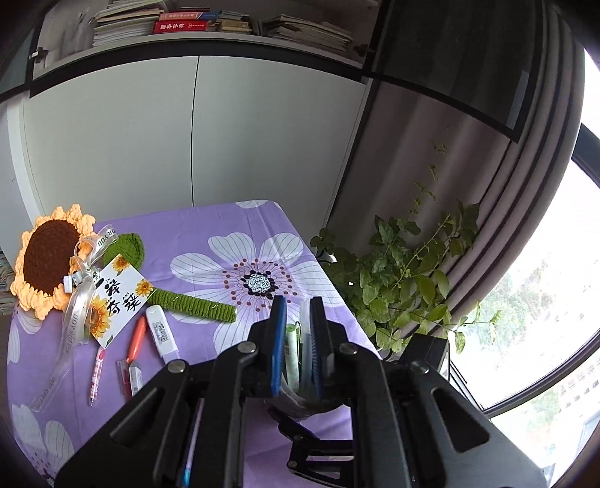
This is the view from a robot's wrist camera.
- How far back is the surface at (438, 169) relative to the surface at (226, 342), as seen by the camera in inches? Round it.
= 11
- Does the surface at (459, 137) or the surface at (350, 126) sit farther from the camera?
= surface at (350, 126)
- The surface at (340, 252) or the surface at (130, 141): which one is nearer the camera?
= surface at (130, 141)
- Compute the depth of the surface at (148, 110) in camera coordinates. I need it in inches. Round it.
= 15
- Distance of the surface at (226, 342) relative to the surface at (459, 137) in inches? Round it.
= 26
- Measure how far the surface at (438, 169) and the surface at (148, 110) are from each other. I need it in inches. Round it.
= 30
